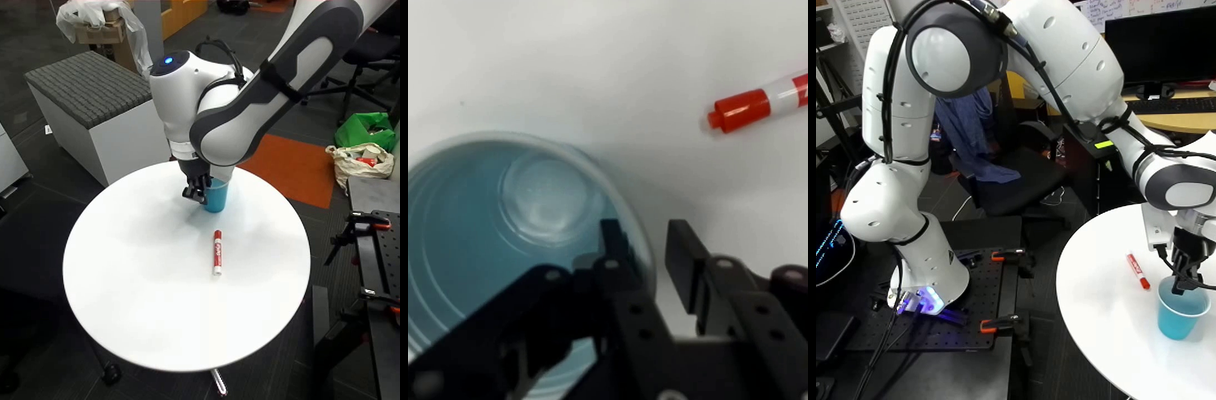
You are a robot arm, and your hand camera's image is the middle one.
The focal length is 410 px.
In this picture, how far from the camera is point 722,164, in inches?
9

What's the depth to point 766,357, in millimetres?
83

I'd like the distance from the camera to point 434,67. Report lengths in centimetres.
23

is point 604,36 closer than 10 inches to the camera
yes

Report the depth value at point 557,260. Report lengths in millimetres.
242

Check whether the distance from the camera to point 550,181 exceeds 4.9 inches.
yes

